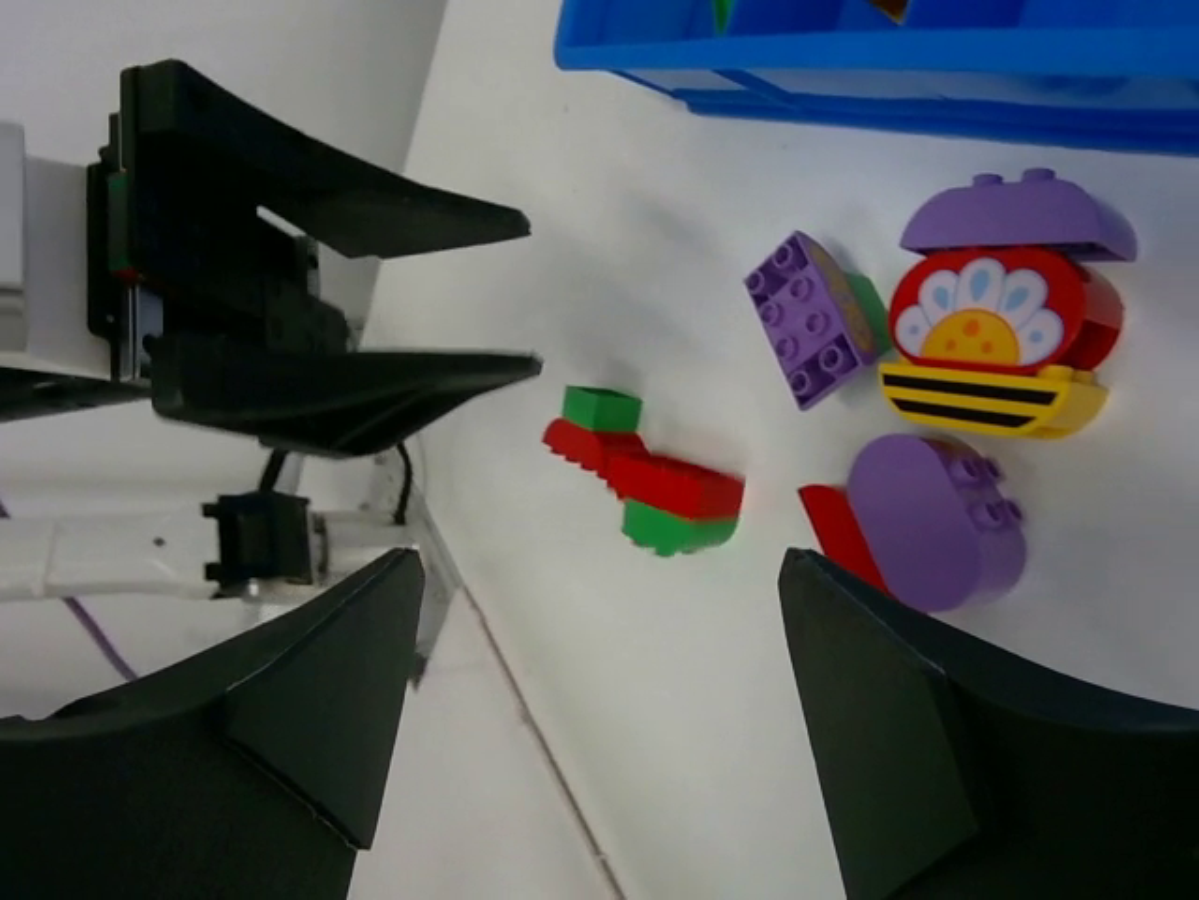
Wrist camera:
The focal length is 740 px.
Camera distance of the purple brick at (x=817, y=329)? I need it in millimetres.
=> 270 mm, roughly.
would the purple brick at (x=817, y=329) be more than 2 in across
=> no
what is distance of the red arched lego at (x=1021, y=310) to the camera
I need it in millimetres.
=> That's 222 mm.
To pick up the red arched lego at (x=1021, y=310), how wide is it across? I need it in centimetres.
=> I'd estimate 3.8 cm.
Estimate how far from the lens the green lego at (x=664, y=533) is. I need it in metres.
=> Roughly 0.351 m.
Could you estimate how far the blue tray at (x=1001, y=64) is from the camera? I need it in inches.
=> Estimated at 7.0 in.
